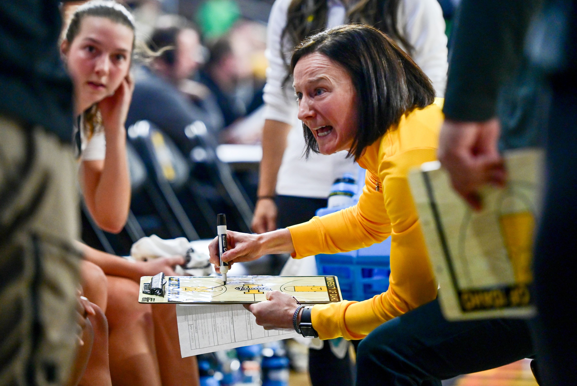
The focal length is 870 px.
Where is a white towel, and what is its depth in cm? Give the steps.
Position in the image: (173, 249)
Edge pixels: (133, 244), (213, 268)
Size in pixels = sqrt((213 - 133)**2 + (268 - 244)**2) = 84 px
Physical size ~ 18.9 cm
Distance from the camera = focal length * physical size / size in pixels = 870 * 18.9 / 84 = 195.8 cm
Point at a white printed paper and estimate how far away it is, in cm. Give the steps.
Position in the image: (220, 329)
Edge pixels: (179, 326), (299, 336)
Size in pixels = sqrt((299 - 179)**2 + (336 - 326)**2) = 120 px
Physical size ~ 22.5 cm
Distance from the camera = focal length * physical size / size in pixels = 870 * 22.5 / 120 = 163.1 cm
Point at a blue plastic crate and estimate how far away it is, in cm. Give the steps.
Position in the image: (357, 263)
Edge pixels: (359, 166), (364, 299)
Size in pixels = sqrt((364 - 359)**2 + (299 - 166)**2) = 133 px
Physical size ~ 27.7 cm
Distance from the camera = focal length * physical size / size in pixels = 870 * 27.7 / 133 = 181.2 cm
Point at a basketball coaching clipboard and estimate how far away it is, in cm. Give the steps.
Position in the image: (237, 289)
Edge pixels: (140, 289), (339, 289)
Size in pixels = 339 - 140 = 199 px
Physical size ~ 38.1 cm
Distance from the camera = focal length * physical size / size in pixels = 870 * 38.1 / 199 = 166.6 cm
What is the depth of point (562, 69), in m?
1.121
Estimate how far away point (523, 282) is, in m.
1.222
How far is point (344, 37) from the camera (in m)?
1.623
